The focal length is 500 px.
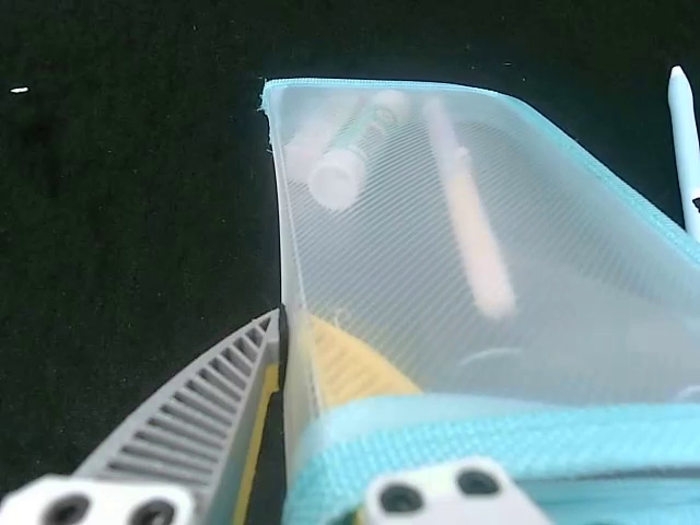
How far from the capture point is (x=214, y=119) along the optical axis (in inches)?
9.60

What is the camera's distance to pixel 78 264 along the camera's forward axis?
234mm

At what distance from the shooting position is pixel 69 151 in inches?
9.40

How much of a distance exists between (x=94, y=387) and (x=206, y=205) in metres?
0.098

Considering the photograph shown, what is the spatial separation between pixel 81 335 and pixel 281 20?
0.181 metres

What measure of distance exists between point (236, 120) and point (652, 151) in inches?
8.41

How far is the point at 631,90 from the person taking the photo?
0.859ft

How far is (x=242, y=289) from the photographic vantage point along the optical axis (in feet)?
0.772

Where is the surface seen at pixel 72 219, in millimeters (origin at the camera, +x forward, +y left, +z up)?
(236, 125, 17)

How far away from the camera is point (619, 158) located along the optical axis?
0.258 m

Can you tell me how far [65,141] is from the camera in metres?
0.239

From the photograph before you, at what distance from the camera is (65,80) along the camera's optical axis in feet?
0.793

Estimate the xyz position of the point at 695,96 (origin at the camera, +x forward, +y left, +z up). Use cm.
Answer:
(26.5, -19.1, 8.5)

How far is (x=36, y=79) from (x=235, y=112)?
3.81 inches

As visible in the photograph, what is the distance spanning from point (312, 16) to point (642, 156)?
0.185 metres

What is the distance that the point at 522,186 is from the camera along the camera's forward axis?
0.770ft

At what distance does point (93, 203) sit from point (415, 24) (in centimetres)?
18.3

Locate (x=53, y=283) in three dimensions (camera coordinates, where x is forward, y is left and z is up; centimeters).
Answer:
(23.3, 13.3, -1.3)
